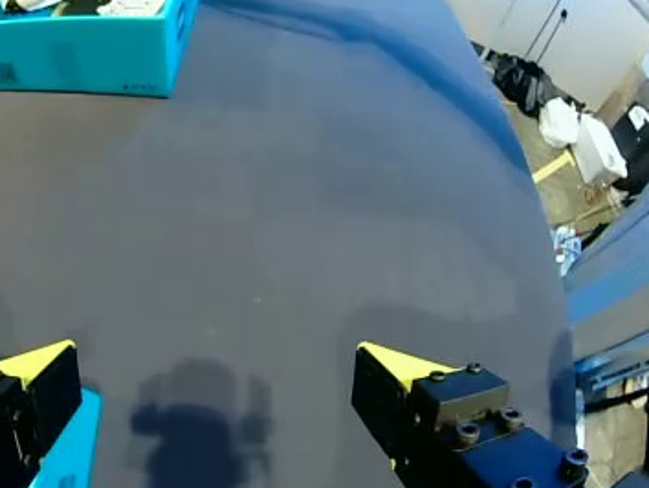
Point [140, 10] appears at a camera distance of 46cm.
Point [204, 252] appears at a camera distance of 41cm.
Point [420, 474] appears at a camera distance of 8cm.
